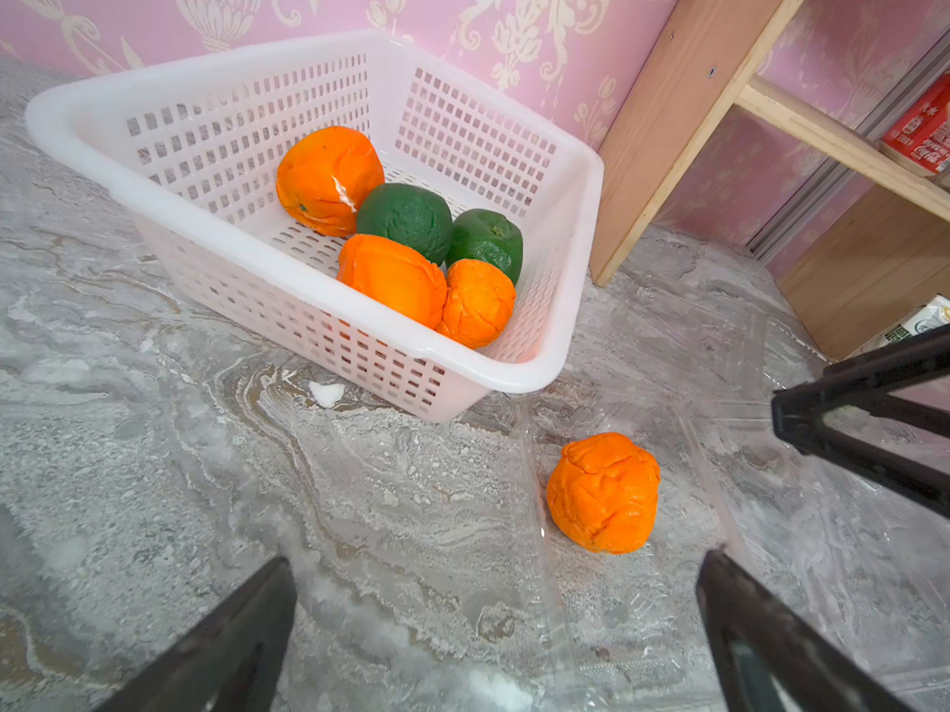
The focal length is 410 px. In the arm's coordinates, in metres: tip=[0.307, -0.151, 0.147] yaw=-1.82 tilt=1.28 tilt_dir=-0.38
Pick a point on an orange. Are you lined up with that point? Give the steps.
Orange: at (606, 477)
Spot straight below the gripper: (380, 674)
Offset right in the picture: about 0.099 m
Offset up in the picture: about 0.080 m
Picture right, in the arm's axes = (cos(yaw), sin(yaw)) = (cos(-1.82), sin(-1.82)) = (-0.247, -0.969)
Picture up, in the arm's axes = (-sin(yaw), cos(yaw)) = (0.969, -0.247)
Move = offset right * picture right + offset up * picture up = 0.099 * (-0.247, -0.969) + 0.080 * (0.969, -0.247) = (0.053, -0.116) m
New position = tip + move = (0.307, -0.151) + (0.053, -0.116) = (0.360, -0.267) m
Length of the move = sqrt(0.053^2 + (-0.116)^2) = 0.128 m
Lined up (within 0.02 m)? 0.128 >= 0.02, so no
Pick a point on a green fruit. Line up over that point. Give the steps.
Green fruit: at (403, 213)
Spot straight below the gripper: (380, 674)
Offset right in the picture: about -0.044 m, after correcting for the viewing angle (in raw pixels, the point is right of the landing spot)
Offset up in the picture: about 0.231 m
Picture right, in the arm's axes = (cos(yaw), sin(yaw)) = (cos(-1.82), sin(-1.82)) = (-0.247, -0.969)
Picture up, in the arm's axes = (-sin(yaw), cos(yaw)) = (0.969, -0.247)
Move = offset right * picture right + offset up * picture up = -0.044 * (-0.247, -0.969) + 0.231 * (0.969, -0.247) = (0.235, -0.014) m
New position = tip + move = (0.307, -0.151) + (0.235, -0.014) = (0.542, -0.165) m
Length of the move = sqrt(0.235^2 + (-0.014)^2) = 0.235 m
Lined up before moving (within 0.02 m)? 0.235 >= 0.02, so no
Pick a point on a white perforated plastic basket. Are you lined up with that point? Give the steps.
White perforated plastic basket: at (180, 132)
Spot straight below the gripper: (380, 674)
Offset right in the picture: about -0.175 m
Offset up in the picture: about 0.218 m
Picture right, in the arm's axes = (cos(yaw), sin(yaw)) = (cos(-1.82), sin(-1.82)) = (-0.247, -0.969)
Picture up, in the arm's axes = (-sin(yaw), cos(yaw)) = (0.969, -0.247)
Move = offset right * picture right + offset up * picture up = -0.175 * (-0.247, -0.969) + 0.218 * (0.969, -0.247) = (0.254, 0.116) m
New position = tip + move = (0.307, -0.151) + (0.254, 0.116) = (0.561, -0.035) m
Length of the move = sqrt(0.254^2 + 0.116^2) = 0.279 m
Lined up (within 0.02 m)? 0.279 >= 0.02, so no
